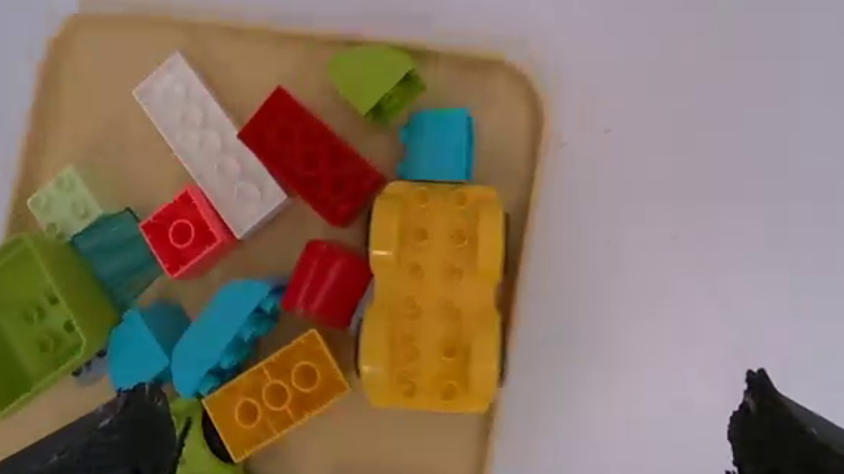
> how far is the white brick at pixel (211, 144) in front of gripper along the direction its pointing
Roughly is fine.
20 centimetres
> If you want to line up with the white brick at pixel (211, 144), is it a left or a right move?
left
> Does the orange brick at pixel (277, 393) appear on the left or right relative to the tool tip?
left
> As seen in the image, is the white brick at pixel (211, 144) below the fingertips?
no
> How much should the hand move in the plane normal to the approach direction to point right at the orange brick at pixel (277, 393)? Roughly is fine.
left by 8 centimetres, down by 12 centimetres
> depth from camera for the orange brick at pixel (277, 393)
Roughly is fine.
26 centimetres
